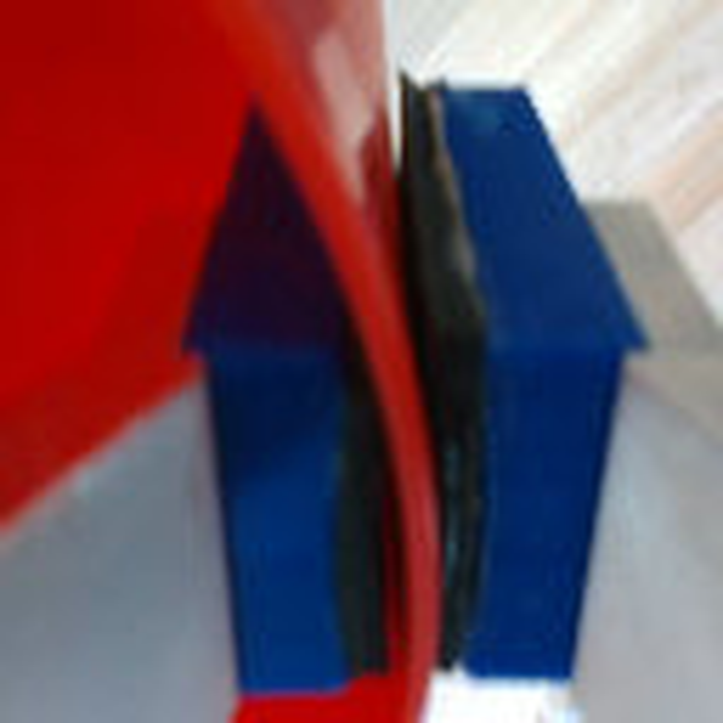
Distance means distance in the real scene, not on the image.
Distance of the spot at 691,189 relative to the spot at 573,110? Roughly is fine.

7 cm.

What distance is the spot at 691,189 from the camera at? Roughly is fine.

35 cm.

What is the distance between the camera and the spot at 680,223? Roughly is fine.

36 cm.

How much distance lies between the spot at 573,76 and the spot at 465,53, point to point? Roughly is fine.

5 cm.

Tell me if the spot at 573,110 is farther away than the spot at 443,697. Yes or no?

No.

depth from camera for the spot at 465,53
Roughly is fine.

31 cm.

